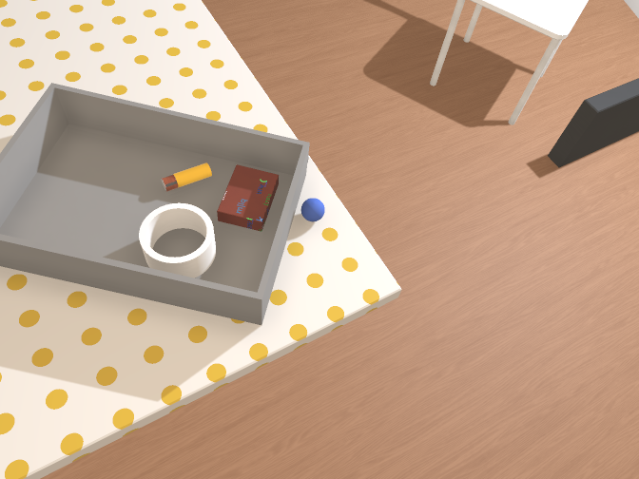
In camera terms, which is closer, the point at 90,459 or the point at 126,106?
the point at 126,106

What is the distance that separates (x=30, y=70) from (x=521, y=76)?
2145 millimetres

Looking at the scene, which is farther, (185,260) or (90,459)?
(90,459)

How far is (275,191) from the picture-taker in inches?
32.44

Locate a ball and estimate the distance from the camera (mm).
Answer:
(313, 209), 786 mm

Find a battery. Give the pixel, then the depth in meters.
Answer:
(186, 177), 0.808 meters

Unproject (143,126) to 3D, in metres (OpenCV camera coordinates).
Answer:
(-0.263, -0.168, 0.834)

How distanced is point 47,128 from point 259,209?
1.079 feet

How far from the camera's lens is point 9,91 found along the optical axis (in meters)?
0.893

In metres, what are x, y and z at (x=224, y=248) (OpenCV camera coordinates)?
(-0.131, 0.012, 0.771)

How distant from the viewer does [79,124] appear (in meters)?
0.863

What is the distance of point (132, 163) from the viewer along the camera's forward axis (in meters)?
0.835

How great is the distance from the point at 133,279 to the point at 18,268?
0.165m

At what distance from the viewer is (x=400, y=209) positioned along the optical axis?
200.1cm

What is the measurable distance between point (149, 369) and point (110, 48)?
588 millimetres

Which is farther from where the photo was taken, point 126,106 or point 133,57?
point 133,57

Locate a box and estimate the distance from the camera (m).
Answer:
[248,198], 0.790 m

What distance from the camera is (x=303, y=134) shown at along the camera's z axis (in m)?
2.155

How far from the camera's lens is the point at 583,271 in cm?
192.9

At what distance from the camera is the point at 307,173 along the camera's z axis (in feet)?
2.825
